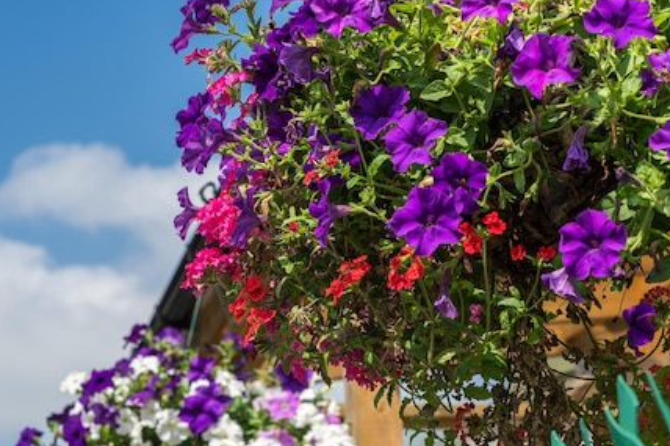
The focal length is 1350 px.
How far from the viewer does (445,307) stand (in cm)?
184

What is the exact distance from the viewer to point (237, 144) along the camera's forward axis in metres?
2.10

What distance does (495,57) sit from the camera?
72.1 inches

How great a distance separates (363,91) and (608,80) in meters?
0.34

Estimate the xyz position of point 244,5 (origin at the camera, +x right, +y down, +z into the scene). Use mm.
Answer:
(-138, -333, 2074)

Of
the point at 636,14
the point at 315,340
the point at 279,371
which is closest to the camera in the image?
the point at 636,14

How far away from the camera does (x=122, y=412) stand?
204 inches

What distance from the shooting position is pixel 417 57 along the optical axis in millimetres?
1885

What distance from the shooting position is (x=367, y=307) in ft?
6.67

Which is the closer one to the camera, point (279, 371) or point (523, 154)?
point (523, 154)

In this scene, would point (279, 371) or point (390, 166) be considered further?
point (279, 371)

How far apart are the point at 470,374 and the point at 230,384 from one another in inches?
135

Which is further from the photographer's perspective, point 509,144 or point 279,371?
point 279,371

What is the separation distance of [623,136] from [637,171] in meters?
0.06

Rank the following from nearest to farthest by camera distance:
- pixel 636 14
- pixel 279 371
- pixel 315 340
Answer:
pixel 636 14 < pixel 315 340 < pixel 279 371

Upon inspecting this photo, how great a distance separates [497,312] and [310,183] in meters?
0.33

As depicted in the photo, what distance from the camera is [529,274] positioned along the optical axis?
1.99 m

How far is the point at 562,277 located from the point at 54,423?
170 inches

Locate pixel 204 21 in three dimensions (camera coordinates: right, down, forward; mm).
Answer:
(-205, -316, 2124)

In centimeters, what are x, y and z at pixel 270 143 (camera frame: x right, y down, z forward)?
(-10, -12, 204)

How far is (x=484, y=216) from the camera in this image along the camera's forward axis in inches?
73.1

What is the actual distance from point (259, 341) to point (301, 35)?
0.58m

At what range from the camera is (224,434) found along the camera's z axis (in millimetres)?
5007
